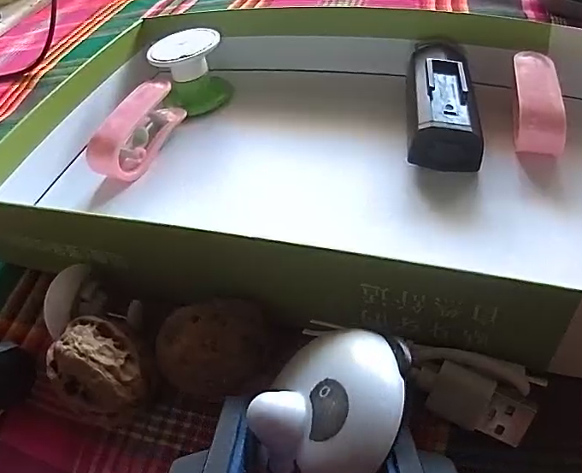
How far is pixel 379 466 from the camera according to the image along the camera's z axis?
9.2 cm

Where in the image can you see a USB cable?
(481,396)

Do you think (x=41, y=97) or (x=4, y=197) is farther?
(x=41, y=97)

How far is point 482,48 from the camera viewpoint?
8.31 inches

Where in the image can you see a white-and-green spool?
(186, 67)

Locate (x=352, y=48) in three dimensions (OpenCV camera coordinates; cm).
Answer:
(2.8, -8.8, 23.4)

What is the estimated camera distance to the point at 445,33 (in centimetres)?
21.4

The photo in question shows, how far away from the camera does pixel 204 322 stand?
5.03 inches

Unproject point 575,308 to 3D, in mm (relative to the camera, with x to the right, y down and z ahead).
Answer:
(63, 15, 103)

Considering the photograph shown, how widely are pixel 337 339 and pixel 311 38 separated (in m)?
0.174

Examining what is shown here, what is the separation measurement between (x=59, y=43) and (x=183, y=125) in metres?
0.213

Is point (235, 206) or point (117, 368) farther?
point (235, 206)

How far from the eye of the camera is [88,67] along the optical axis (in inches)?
8.91

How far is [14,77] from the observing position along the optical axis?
13.27 inches

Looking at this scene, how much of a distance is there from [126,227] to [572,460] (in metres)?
0.131

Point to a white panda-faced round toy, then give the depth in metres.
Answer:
(336, 434), 0.094 metres

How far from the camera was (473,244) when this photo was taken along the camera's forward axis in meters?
0.160

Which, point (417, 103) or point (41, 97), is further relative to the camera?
point (41, 97)

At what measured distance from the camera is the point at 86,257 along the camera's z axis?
15.6cm

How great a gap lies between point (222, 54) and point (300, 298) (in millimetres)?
172
